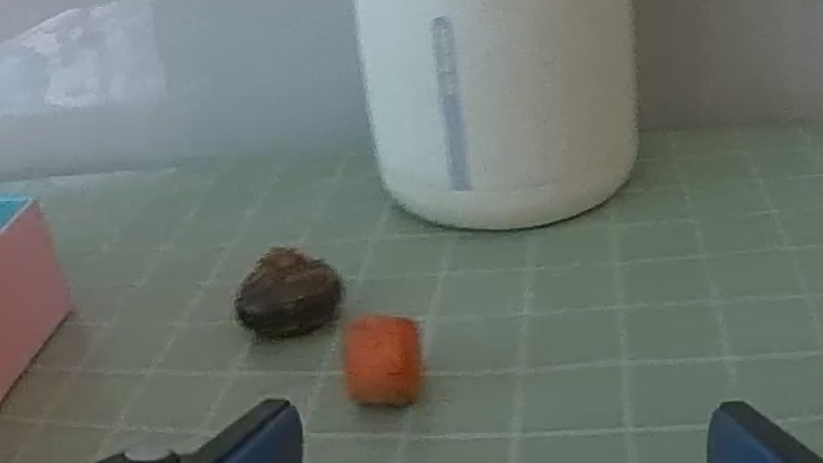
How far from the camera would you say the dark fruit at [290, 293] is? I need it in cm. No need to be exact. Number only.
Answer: 32
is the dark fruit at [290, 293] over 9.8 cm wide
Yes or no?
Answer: no
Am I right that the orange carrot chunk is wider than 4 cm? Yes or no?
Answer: no
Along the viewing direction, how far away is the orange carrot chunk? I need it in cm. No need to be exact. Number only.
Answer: 27
